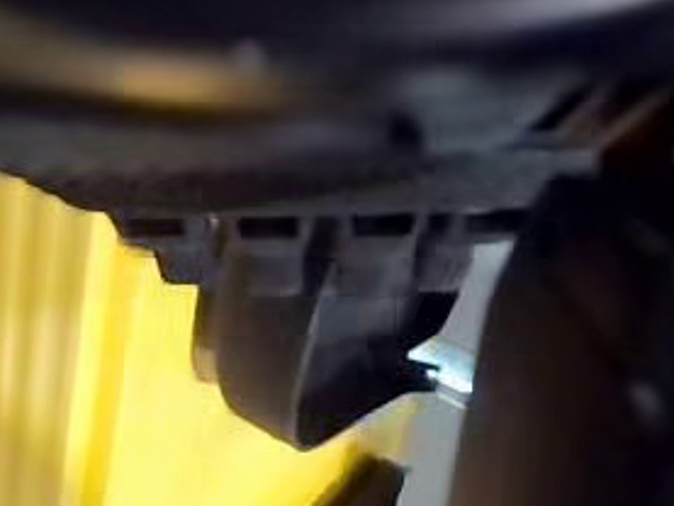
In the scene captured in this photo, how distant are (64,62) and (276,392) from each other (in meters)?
0.188

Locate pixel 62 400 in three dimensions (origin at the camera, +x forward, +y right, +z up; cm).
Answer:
(18.7, -7.3, -3.9)

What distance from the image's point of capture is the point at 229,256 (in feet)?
0.313

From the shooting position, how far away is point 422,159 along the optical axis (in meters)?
0.062

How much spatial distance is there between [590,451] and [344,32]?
0.033 metres

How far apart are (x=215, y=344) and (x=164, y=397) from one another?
23 millimetres

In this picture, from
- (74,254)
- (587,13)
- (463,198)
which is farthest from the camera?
(74,254)

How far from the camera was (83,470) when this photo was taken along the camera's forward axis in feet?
0.673

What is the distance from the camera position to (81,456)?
0.201 meters

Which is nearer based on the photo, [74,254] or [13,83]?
[13,83]

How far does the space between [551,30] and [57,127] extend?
35 millimetres

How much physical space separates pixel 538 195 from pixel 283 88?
0.026m

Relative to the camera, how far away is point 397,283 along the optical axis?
0.094m

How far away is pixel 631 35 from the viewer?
48mm

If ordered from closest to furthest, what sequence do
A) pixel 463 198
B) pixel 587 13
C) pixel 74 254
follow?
pixel 587 13 < pixel 463 198 < pixel 74 254

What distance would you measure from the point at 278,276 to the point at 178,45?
0.159 ft

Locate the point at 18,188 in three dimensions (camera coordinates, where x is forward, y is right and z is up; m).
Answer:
(0.165, -0.072, 0.014)

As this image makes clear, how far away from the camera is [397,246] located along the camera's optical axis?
8.8 cm

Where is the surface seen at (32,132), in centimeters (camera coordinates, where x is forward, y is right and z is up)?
(5.5, -2.3, 0.9)

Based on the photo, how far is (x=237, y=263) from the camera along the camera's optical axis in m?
0.097

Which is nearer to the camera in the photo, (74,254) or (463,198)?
(463,198)

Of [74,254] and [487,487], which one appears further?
[74,254]

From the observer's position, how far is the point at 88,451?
202 mm
